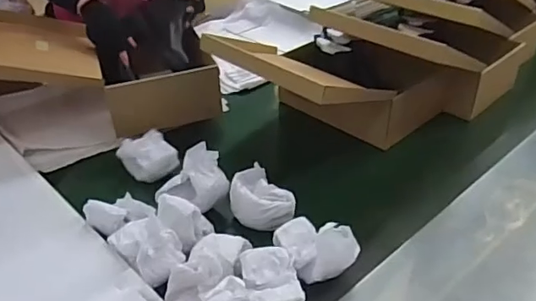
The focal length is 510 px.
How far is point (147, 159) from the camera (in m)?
1.01
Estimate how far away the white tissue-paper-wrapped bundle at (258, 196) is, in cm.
91.9
